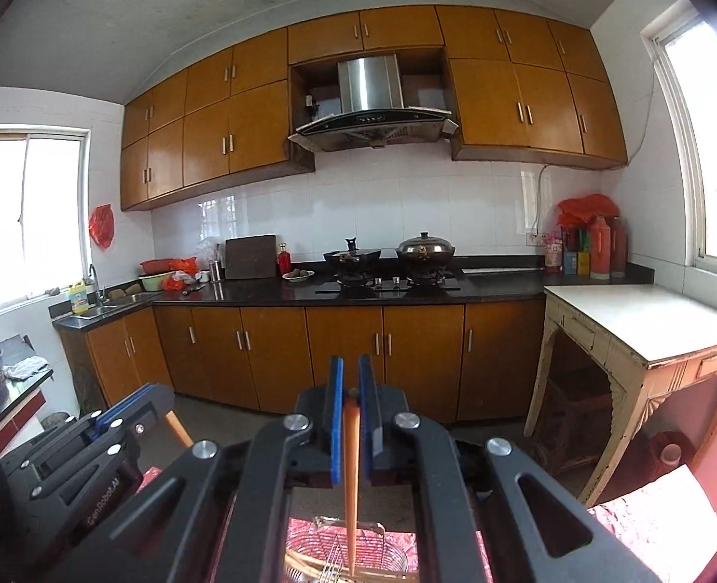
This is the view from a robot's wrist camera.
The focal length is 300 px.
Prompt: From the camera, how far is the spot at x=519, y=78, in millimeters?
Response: 1126 mm

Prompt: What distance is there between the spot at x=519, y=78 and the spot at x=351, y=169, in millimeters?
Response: 1200 mm

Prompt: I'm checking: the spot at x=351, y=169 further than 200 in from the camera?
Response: No

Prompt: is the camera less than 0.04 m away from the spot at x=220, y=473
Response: No

